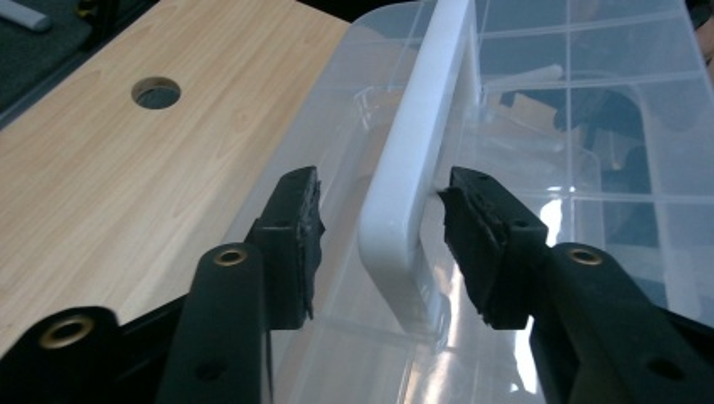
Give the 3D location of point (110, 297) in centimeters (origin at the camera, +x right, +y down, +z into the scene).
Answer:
(-19.9, 7.7, 29.3)

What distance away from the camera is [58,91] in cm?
37.4

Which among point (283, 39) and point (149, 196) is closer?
point (149, 196)

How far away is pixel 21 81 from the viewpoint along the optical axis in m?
1.11

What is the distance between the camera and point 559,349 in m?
0.07

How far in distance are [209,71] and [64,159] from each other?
0.18 meters

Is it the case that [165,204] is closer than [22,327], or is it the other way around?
[22,327]

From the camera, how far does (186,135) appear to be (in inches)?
15.03

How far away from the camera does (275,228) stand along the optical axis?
81mm

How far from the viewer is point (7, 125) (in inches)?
13.55

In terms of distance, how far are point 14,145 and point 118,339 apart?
39.7cm

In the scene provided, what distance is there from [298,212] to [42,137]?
1.284 feet

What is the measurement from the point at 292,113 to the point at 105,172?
0.20 m

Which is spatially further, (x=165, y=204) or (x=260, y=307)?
(x=165, y=204)

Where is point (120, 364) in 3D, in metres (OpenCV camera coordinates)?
(-0.040, 0.028, 0.062)

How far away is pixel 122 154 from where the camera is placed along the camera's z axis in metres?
0.36

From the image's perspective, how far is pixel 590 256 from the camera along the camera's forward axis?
7.1 cm
